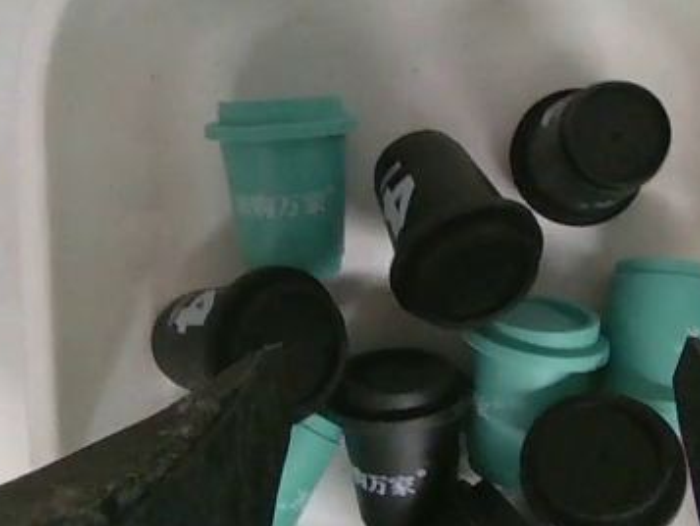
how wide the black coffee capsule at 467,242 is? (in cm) Approximately 3.1 cm.
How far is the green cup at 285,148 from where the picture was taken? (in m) The camera is 0.175 m from the green cup at 285,148.
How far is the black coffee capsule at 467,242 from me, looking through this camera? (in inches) 6.3 in, roughly.
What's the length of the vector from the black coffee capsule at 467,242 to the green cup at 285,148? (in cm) Around 4.9 cm, point to point.
